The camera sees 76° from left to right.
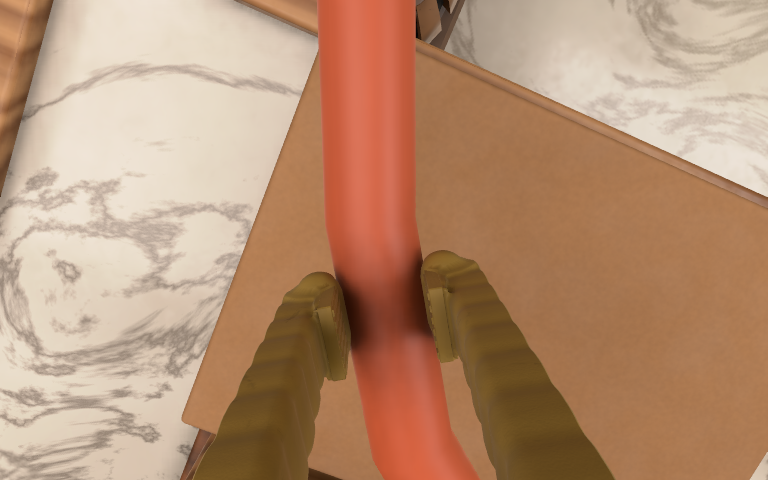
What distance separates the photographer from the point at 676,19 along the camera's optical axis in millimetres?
1310

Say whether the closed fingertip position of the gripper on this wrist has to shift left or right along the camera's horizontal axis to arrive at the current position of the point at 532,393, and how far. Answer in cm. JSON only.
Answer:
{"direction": "right", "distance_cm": 3.4}

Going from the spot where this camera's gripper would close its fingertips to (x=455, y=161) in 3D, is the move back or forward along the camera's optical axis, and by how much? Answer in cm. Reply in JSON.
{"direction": "forward", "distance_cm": 19.3}

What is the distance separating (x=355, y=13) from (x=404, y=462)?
0.667 ft

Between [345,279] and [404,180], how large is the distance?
2.07 inches

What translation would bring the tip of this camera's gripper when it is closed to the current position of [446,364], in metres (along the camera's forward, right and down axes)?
(0.230, 0.058, 0.086)

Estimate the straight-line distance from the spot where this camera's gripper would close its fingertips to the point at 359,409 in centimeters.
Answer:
27.3

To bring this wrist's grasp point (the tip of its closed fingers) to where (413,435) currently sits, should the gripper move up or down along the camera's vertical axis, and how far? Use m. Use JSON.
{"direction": "down", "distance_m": 0.062}

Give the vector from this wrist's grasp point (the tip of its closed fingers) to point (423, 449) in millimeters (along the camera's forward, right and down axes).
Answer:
(3, 18, 69)

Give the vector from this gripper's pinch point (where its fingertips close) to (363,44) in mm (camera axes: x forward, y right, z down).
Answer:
(-30, -9, -111)

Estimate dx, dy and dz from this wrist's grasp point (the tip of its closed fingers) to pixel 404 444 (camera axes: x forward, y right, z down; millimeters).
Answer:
(2, 9, 66)

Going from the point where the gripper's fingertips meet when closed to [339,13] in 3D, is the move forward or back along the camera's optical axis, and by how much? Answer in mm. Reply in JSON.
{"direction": "back", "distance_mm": 30}

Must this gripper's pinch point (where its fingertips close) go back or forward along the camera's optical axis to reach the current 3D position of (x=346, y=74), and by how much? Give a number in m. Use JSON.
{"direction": "back", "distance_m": 0.027}

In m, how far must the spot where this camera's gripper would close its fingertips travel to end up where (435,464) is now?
0.082

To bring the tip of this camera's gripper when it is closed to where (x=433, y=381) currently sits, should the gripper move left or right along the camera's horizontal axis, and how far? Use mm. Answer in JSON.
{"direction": "right", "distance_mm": 23}

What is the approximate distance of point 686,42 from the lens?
1322 millimetres

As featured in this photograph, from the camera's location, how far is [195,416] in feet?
1.536

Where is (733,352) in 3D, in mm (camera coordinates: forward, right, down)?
(464, 330, 106)

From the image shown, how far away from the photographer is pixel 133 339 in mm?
642

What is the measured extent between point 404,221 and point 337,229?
0.030m
